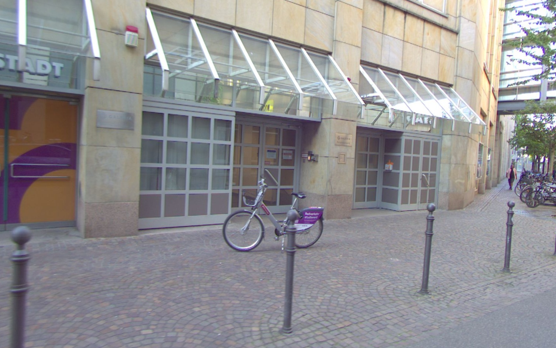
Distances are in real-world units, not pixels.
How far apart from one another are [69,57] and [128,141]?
5.02 feet

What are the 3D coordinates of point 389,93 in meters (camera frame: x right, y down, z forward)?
(3.16, -2.18, 10.47)

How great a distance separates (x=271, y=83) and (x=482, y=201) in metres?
10.3

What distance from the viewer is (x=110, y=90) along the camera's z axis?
6121mm

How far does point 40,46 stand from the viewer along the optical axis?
4.70 metres

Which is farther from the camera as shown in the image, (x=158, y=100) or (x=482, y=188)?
(x=482, y=188)

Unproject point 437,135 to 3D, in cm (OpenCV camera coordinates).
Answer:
(523, -121, 1222)

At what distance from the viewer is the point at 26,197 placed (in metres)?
6.48

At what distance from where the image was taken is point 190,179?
24.9 ft

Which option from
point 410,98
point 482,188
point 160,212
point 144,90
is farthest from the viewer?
point 482,188

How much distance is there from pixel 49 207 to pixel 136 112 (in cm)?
233

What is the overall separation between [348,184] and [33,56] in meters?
7.03

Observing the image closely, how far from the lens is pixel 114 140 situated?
6.24 meters

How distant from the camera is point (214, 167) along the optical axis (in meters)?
7.86

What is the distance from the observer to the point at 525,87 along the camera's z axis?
78.6 feet

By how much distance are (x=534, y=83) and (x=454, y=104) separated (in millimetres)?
15607

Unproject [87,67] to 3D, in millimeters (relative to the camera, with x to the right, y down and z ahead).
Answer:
(-2596, -1392, 5066)

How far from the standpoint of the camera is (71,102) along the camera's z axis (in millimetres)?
6761

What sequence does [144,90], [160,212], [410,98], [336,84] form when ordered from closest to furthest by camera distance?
[144,90], [160,212], [336,84], [410,98]

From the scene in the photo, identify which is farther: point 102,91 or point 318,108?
point 318,108

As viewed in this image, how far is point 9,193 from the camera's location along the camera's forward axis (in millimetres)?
6335

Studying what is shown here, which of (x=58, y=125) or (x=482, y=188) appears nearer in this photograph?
(x=58, y=125)

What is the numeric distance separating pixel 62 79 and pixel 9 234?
8.59 feet
